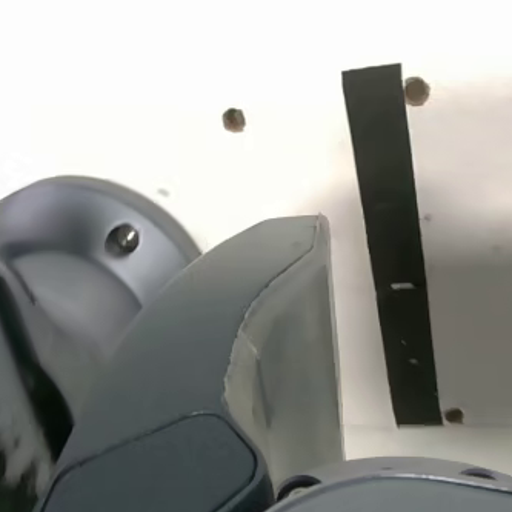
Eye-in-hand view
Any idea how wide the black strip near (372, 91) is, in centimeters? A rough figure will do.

It's about 2 cm across.

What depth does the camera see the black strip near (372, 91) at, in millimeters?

201 mm or so.

